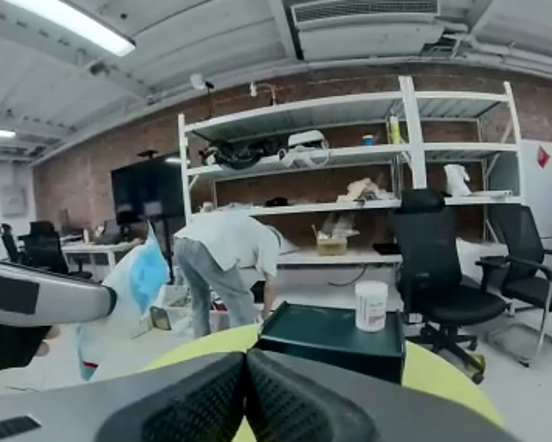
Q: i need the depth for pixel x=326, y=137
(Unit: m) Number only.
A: 2.52
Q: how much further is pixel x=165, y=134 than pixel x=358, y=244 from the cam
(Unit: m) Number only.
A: 0.47
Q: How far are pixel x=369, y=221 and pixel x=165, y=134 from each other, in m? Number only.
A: 2.80
